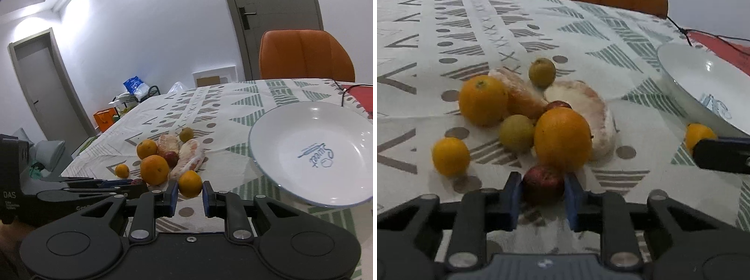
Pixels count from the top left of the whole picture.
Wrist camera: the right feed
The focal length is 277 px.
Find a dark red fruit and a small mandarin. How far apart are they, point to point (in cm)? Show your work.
Dark red fruit: pixel (543, 182), depth ≈ 15.9 cm
Small mandarin: pixel (451, 151), depth ≈ 16.0 cm
Gap across the image ≈ 5.9 cm
Depth gap = 16.0 − 15.9 = 0.1 cm
Straight-line distance = √(gap across the image² + depth gap²) = √(5.9² + 0.1²) = 5.9 cm
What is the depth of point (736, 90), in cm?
33.4
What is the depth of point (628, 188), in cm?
18.6
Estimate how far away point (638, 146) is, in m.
0.22
